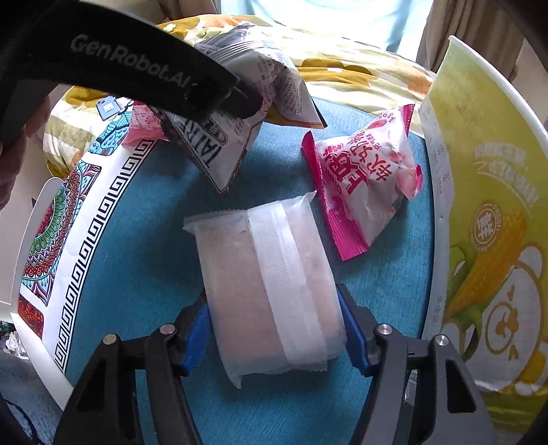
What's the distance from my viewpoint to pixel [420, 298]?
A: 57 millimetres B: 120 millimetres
B
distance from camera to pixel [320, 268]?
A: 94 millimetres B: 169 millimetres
A
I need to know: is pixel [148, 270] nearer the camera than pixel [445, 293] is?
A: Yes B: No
B
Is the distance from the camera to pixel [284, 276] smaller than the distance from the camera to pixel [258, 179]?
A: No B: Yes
B
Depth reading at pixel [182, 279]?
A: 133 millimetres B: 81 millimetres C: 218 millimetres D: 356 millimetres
A
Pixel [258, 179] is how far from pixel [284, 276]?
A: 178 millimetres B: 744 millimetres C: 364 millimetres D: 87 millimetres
D
